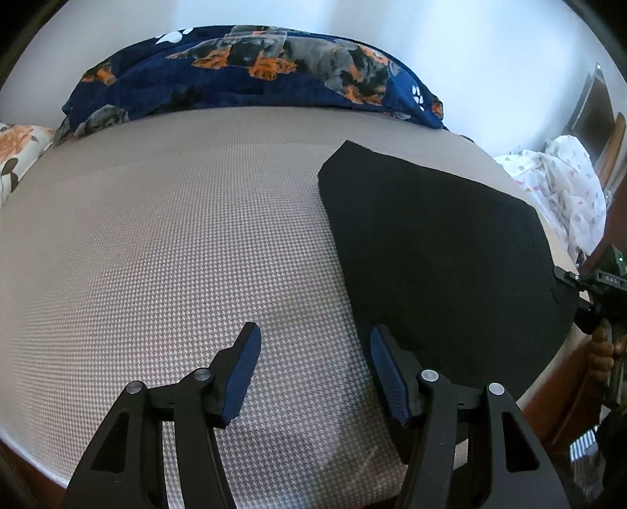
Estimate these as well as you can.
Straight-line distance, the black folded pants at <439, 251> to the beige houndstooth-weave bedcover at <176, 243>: 8 inches.
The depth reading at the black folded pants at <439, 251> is 7 inches.
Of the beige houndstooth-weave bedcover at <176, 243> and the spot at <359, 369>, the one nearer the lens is the spot at <359, 369>.
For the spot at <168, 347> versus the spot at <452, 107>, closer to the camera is the spot at <168, 347>.
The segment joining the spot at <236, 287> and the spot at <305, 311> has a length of 2 inches.
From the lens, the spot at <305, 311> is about 6 inches away.
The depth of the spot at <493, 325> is 6 inches.
